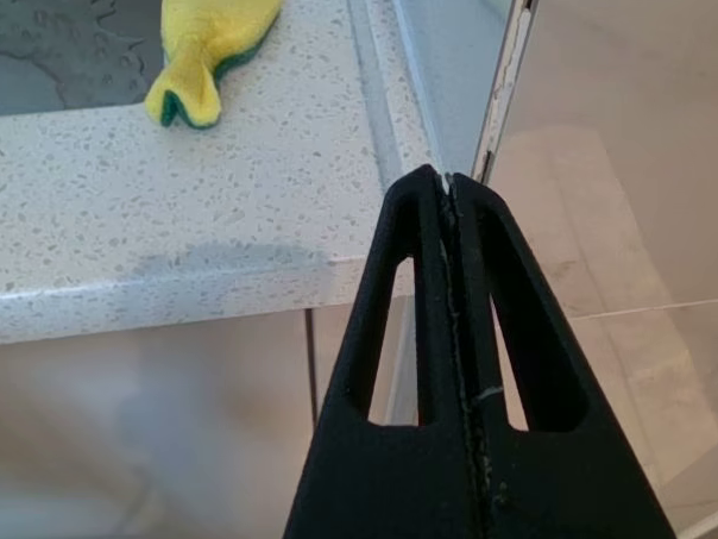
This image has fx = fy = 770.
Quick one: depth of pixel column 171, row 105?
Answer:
The camera is 327 mm from pixel column 171, row 105.
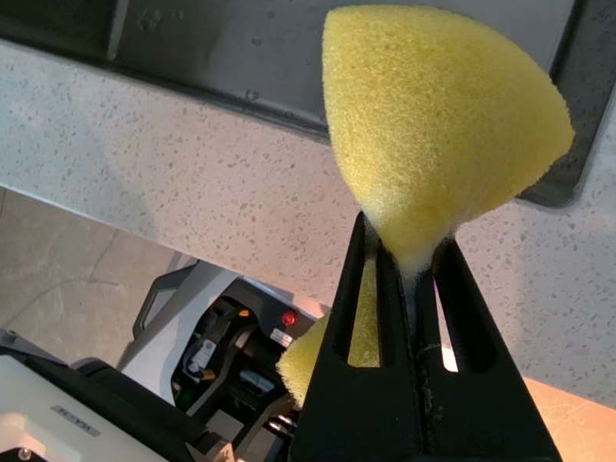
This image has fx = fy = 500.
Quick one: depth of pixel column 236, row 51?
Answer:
The camera is 572 mm from pixel column 236, row 51.
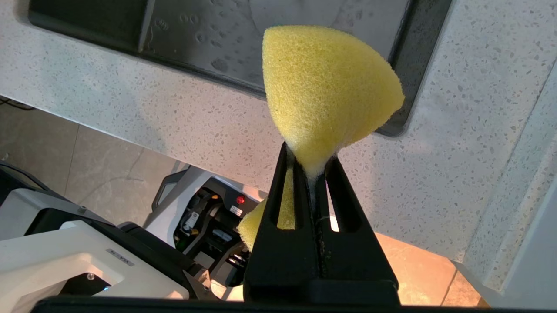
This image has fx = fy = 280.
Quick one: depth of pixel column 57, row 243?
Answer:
The camera is 330 mm from pixel column 57, row 243.
